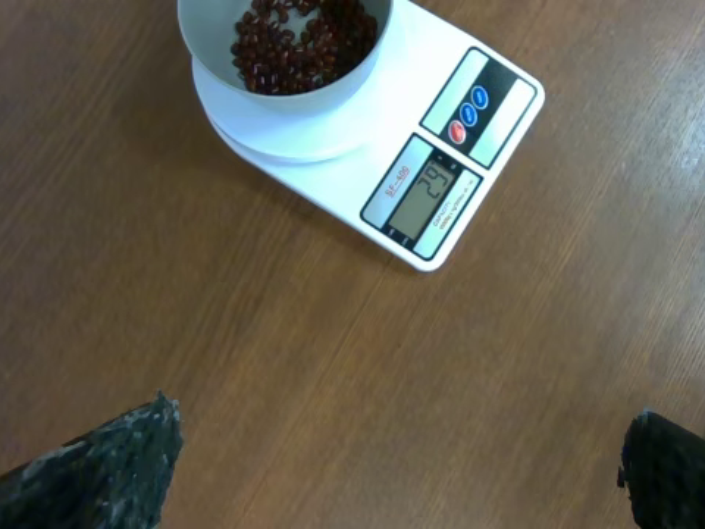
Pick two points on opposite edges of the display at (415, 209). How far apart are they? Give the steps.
Physical span ≈ 5.1 cm
Edge pixels: (401, 232), (443, 168)
Span in pixels = √((443 - 401)² + (232 - 168)²) = 77 px
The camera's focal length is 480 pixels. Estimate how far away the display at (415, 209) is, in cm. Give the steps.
Distance from the camera = focal length × physical span / span in pixels = 480 × 5.1 / 77 = 31.8 cm
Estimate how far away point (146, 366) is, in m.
0.320
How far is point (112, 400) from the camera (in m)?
0.317
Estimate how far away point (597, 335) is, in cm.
31.7
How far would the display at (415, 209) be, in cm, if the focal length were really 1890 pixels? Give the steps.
Distance from the camera = focal length × physical span / span in pixels = 1890 × 5.1 / 77 = 125.2 cm
